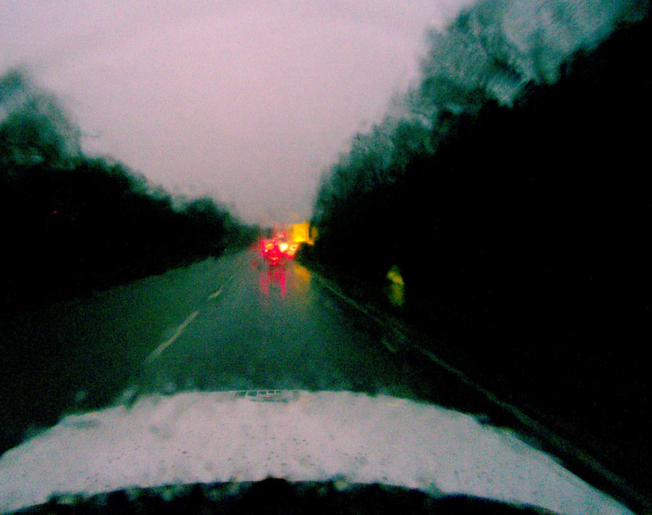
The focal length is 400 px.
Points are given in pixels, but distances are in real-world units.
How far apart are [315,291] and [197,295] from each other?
47.0 m

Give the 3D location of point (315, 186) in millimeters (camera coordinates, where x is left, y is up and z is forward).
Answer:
(1560, 9979, 56916)

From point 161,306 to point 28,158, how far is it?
1461 centimetres

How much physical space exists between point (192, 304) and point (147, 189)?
25.8 metres

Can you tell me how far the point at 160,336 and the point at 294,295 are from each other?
5155 cm

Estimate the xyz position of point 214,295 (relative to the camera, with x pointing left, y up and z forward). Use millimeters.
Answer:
(3266, -1098, 11434)

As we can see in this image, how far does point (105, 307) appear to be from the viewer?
8.90 m

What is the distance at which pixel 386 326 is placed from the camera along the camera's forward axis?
7.57m

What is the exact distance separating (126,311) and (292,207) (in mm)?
49480

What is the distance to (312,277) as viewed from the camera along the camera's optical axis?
58036 millimetres

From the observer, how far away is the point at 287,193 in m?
56.9

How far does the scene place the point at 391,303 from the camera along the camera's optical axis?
955cm

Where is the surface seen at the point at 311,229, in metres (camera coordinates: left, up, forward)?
(2.19, 4.09, 57.80)

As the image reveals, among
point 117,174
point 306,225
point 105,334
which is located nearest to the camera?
point 105,334

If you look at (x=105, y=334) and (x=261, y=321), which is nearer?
(x=105, y=334)

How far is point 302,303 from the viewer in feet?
189

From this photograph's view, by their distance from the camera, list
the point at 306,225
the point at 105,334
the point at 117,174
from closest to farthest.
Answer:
the point at 105,334
the point at 117,174
the point at 306,225

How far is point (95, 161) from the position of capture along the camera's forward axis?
2405 cm

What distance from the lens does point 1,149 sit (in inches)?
565

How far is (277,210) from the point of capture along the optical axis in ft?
188

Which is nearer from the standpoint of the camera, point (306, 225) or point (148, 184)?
point (148, 184)

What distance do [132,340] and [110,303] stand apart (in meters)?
4.40

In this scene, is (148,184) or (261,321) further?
(148,184)
